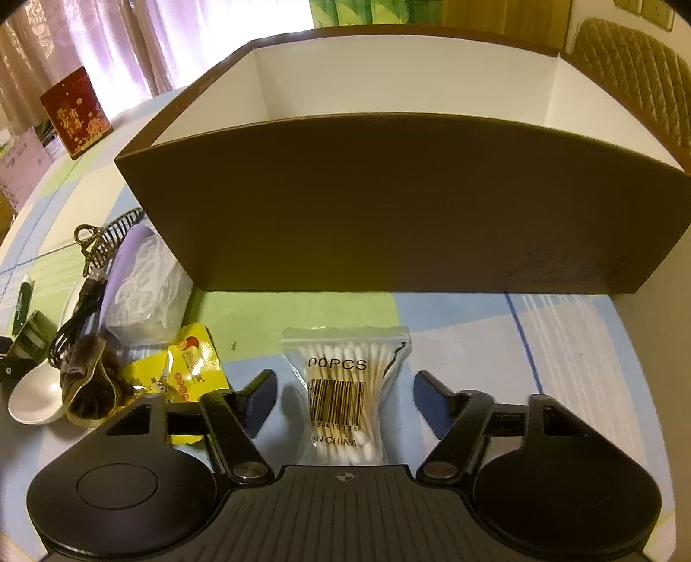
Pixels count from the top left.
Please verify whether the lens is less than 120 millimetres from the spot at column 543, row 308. Nope.
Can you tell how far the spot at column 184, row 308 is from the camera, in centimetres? 20.1 centimetres.
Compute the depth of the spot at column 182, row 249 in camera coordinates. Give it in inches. 7.1 inches.
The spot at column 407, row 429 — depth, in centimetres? 15.4 centimetres.
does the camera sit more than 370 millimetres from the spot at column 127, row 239 Nope.
